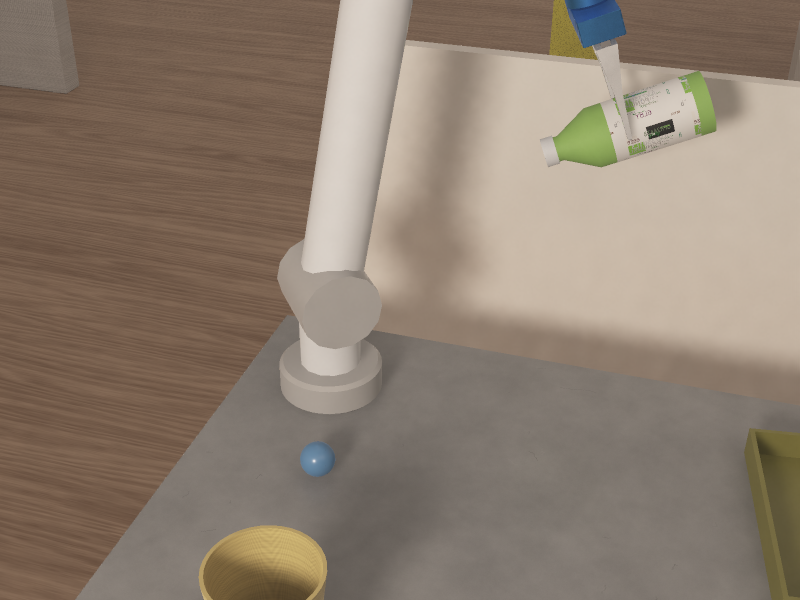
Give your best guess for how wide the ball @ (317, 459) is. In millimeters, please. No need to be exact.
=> roughly 31 mm
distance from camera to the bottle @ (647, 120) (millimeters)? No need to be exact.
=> roughly 1060 mm
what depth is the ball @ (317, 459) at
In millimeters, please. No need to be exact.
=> roughly 982 mm
